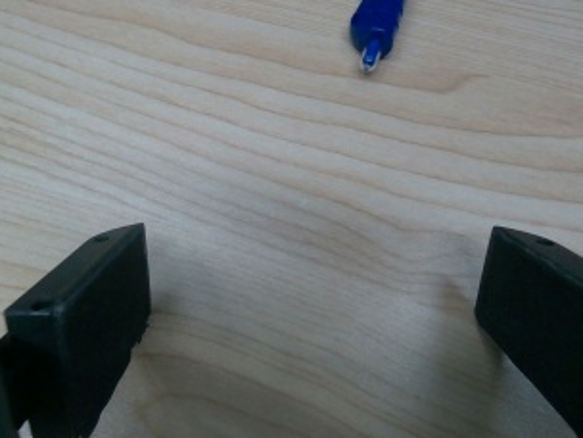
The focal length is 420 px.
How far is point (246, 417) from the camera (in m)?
0.095
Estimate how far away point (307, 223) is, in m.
0.114
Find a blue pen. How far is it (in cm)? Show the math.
Pixel: (380, 24)
Edge pixels: (351, 27), (391, 38)
Apparent size = √((391 − 351)² + (38 − 27)²) = 41 px
Actual size ≈ 1.4 cm
Depth = focal length × actual size ÷ apparent size = 420 × 1.4 ÷ 41 = 14.3 cm
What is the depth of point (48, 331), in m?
0.060
